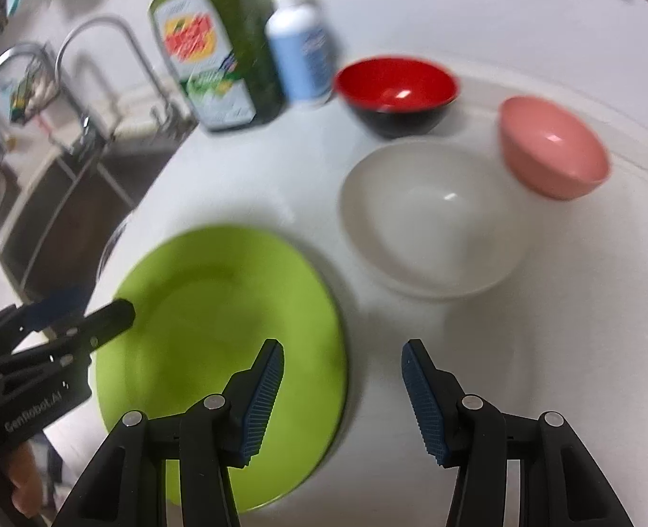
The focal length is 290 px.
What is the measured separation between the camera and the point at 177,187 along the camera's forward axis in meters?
0.31

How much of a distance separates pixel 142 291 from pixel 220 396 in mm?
192

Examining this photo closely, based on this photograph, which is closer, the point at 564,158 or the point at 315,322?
the point at 315,322

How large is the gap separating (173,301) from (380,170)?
0.20m

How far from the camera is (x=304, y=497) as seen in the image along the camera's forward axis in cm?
14.6

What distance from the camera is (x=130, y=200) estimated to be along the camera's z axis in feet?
1.92

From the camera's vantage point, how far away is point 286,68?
27.8 cm

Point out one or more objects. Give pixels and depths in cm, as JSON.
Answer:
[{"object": "soap bottle", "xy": [209, 50], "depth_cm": 22.3}, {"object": "pink bowl", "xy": [551, 149], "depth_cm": 22.4}, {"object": "white bowl", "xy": [433, 221], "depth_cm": 22.5}]

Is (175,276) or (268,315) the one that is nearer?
(268,315)

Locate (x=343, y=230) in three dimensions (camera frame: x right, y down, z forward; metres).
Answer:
(0.012, -0.020, 0.175)

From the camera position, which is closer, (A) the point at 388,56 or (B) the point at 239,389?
(B) the point at 239,389

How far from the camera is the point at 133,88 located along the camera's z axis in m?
0.42

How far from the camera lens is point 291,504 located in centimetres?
14.4

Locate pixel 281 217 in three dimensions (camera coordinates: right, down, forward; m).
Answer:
(-0.037, -0.040, 0.254)

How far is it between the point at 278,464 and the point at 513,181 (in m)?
0.30

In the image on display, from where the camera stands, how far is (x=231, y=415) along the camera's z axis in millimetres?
72

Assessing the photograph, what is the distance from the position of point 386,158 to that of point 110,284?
305 millimetres

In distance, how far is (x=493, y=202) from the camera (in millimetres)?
185
